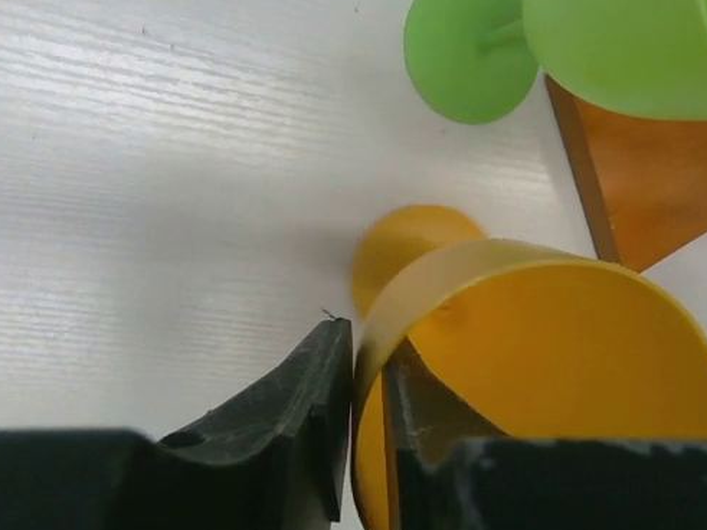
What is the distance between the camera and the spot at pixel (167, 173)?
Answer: The depth is 251 mm.
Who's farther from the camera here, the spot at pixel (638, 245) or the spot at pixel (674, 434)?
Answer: The spot at pixel (638, 245).
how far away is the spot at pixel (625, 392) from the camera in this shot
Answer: It's roughly 160 mm from the lens.
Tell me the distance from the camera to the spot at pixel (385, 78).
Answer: Roughly 270 mm from the viewpoint.
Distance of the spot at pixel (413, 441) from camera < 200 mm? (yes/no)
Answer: Yes
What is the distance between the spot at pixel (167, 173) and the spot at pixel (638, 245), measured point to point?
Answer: Just about 249 mm.
